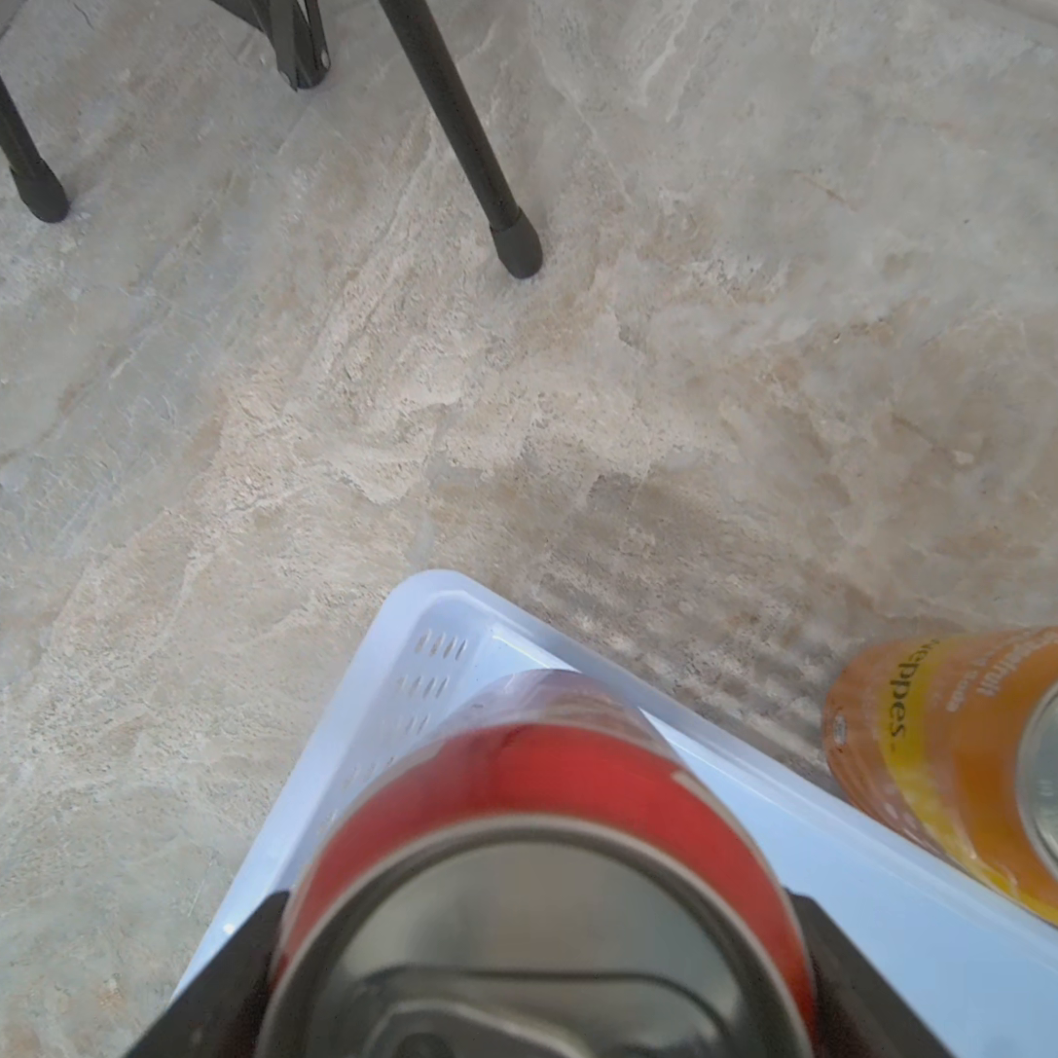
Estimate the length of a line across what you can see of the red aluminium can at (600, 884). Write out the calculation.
Physical span ≈ 5.3 cm
Edge pixels: (298, 884), (779, 884)
Apparent span = 779 - 298 = 481 px
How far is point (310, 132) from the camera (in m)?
0.326
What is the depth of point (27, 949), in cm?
28.1
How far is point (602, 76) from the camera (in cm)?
31.0
